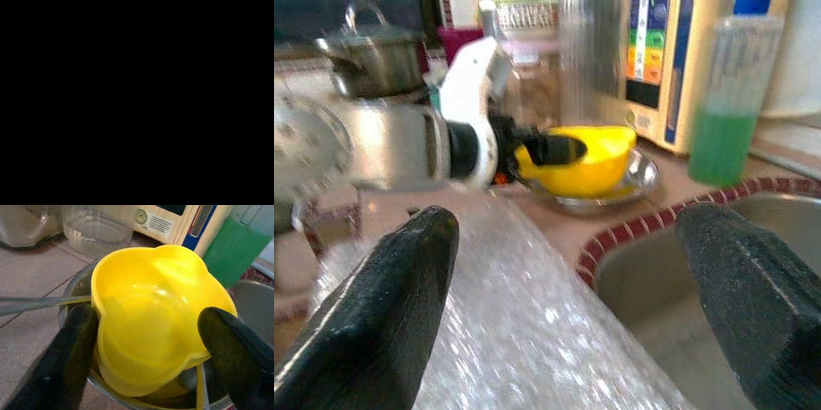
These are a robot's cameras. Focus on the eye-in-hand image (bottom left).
Is the point at [76, 300] nearer to the camera than the point at [257, 345], or the other way round? The point at [257, 345] is closer to the camera.
Now find how far the yellow bowl at pixel [154, 311] is from the point at [143, 354]. Answer in metres. ~0.042 m
Is the separation between the yellow bowl at pixel [154, 311] and the camera under 0.2 m? Write 1 for yes and 0 for no. 1
How far away from the viewer does the point at [13, 247] sit, in metres? The point at [13, 247] sits about 0.195 m away.
Distance of the point at [15, 332] from camera < 0.094 m? Write 1 for yes and 0 for no. 0
How far into the scene is the point at [143, 354], counting from the camera, in metres? Its depth is about 0.123 m.
Which object, the point at [54, 212] or the point at [267, 317], has more distance to the camera? the point at [267, 317]
